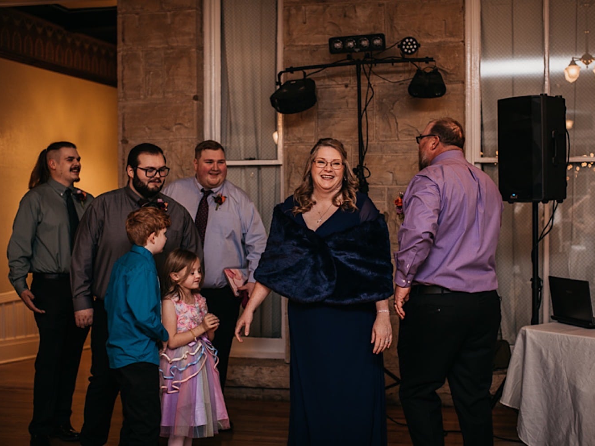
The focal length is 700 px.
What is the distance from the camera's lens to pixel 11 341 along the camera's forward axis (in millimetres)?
6842

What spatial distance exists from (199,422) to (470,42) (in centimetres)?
314

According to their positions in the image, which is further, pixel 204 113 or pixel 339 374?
pixel 204 113

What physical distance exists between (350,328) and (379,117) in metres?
2.19

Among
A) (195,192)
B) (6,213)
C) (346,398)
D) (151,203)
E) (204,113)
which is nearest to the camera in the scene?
(346,398)

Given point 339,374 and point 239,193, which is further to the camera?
point 239,193

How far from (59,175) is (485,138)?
2861 mm

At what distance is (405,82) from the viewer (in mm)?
4853

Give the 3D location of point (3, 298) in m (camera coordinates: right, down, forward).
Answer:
(-2.86, 0.73, 6.89)

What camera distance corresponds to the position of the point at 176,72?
17.1 feet

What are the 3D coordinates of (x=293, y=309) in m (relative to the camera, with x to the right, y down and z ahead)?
(-0.02, 0.39, 3.17)

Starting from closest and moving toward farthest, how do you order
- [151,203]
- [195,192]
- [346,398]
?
[346,398], [151,203], [195,192]

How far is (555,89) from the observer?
485cm

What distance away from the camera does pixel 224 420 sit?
3.61 meters

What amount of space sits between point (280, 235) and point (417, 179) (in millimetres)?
742

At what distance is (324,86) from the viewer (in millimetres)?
4989

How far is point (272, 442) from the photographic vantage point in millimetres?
4082

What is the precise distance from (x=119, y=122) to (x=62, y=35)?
304 centimetres

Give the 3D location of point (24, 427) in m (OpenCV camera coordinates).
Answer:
(-1.71, 1.29, 4.44)

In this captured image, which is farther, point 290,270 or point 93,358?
point 93,358

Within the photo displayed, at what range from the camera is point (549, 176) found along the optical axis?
3910 millimetres

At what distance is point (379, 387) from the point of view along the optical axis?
309 cm

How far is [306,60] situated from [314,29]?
22 cm
